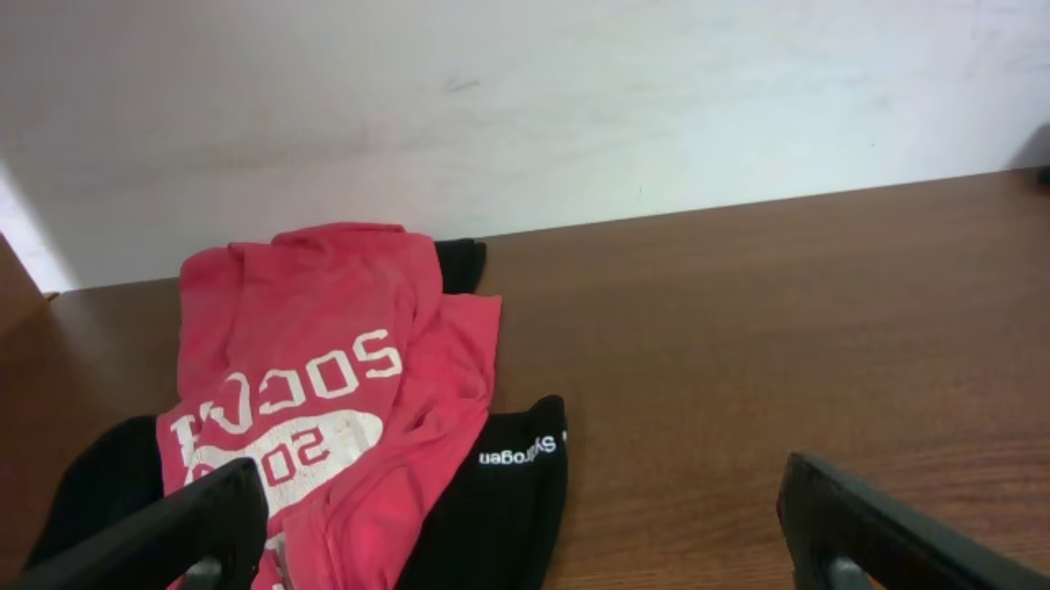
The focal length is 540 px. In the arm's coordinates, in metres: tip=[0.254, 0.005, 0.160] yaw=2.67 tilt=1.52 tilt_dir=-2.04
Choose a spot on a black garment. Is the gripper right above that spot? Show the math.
Black garment: at (483, 549)
Spot straight below the gripper: below the image
Offset right in the image ≈ -0.038 m
Offset up in the image ≈ 0.099 m
Image right, in the arm's axes = (cos(yaw), sin(yaw)) = (cos(2.67), sin(2.67)) = (-0.891, 0.454)
Image up, in the arm's axes = (-sin(yaw), cos(yaw)) = (-0.454, -0.891)
Move = offset right · image right + offset up · image up = -0.038 · (-0.891, 0.454) + 0.099 · (-0.454, -0.891) = (-0.011, -0.105) m
Goal = tip + move = (0.254, 0.005) + (-0.011, -0.105) = (0.243, -0.100) m
Distance to move = √((-0.011)² + (-0.105)²) = 0.106 m
Lined up (within 0.02 m)? 0.106 ≥ 0.02, so no
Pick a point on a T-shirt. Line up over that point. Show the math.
T-shirt: at (337, 359)
Spot straight below the gripper: below the image
Offset right in the image ≈ -0.154 m
Offset up in the image ≈ 0.249 m
Image right, in the arm's axes = (cos(yaw), sin(yaw)) = (cos(2.67), sin(2.67)) = (-0.891, 0.454)
Image up, in the arm's axes = (-sin(yaw), cos(yaw)) = (-0.454, -0.891)
Move = offset right · image right + offset up · image up = -0.154 · (-0.891, 0.454) + 0.249 · (-0.454, -0.891) = (0.024, -0.292) m
Goal = tip + move = (0.254, 0.005) + (0.024, -0.292) = (0.278, -0.287) m
Distance to move = √(0.024² + (-0.292)²) = 0.293 m
Lined up to begin with (within 0.02 m)? 0.293 ≥ 0.02, so no
